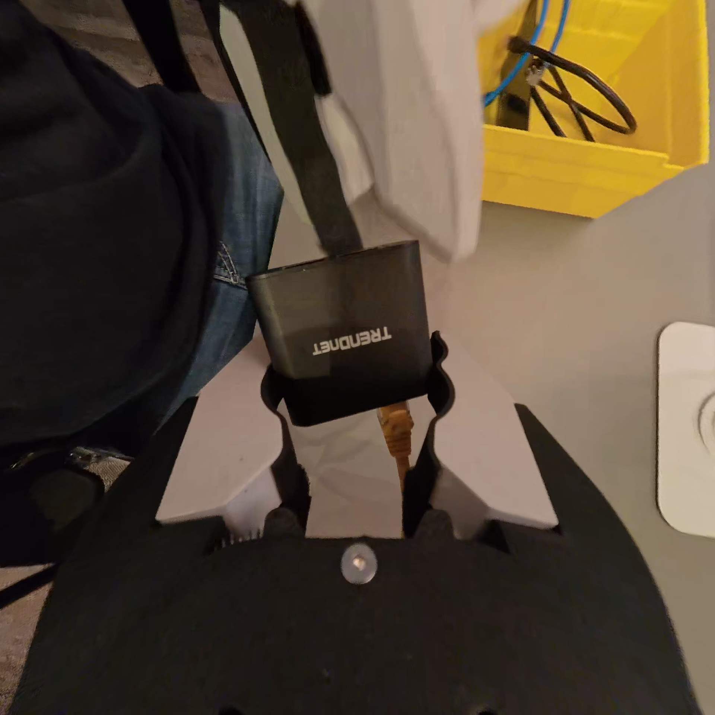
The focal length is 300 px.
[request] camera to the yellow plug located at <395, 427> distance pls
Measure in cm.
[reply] 11.0
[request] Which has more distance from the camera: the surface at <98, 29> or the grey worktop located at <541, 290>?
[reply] surface at <98, 29>
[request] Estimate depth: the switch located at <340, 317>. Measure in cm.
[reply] 9.1
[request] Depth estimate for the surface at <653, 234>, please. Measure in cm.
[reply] 36.3
